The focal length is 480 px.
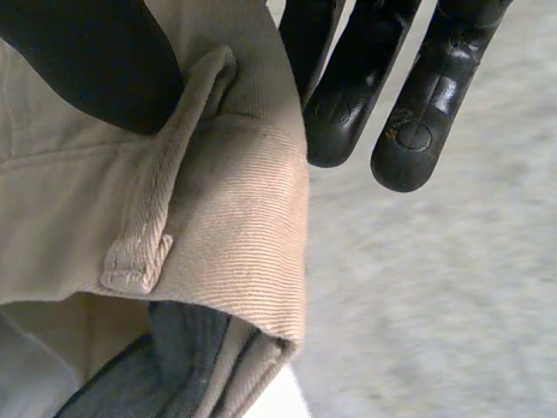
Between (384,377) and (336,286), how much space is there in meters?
0.138

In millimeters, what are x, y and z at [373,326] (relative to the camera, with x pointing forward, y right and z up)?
(680, 133, -163)

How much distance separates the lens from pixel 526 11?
59.7 cm

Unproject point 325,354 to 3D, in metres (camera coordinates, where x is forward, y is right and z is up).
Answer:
(0.706, 0.068, -0.211)

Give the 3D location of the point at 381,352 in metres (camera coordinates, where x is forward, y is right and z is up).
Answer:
(0.677, 0.142, -0.198)

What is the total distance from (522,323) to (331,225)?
0.889ft

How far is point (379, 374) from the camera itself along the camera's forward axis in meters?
0.679

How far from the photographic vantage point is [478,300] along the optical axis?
62.9 cm

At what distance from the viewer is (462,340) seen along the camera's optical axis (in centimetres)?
63.7

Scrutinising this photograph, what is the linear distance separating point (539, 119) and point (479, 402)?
1.208ft

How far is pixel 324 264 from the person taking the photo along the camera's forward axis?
70.4 centimetres

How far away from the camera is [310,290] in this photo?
28.07 inches

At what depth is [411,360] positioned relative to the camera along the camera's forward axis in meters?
0.662

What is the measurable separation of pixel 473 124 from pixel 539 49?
0.119 meters

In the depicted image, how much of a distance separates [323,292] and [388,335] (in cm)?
10.6

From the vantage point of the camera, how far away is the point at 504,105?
2.001ft

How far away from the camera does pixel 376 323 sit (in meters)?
0.678

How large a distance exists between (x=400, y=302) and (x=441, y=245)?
9.6 cm
